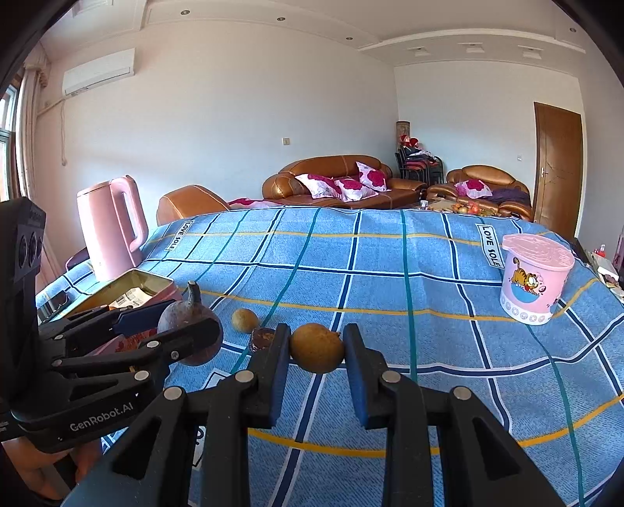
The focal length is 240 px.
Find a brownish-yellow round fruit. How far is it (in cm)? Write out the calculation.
Pixel: (317, 349)
Opposite edges: (291, 336), (341, 361)
Size in the image = √((341 - 291)² + (361 - 336)²) = 56 px
Actual size ≈ 2.6 cm
Distance from the camera = focal length · actual size / size in the image = 240 · 2.6 / 56 = 11.1 cm
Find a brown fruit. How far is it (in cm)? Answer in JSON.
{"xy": [180, 314], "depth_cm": 13.8}
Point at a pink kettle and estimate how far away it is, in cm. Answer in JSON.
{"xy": [111, 240], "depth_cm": 37.7}
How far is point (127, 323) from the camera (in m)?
0.130
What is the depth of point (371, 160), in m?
3.148
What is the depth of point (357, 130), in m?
3.160
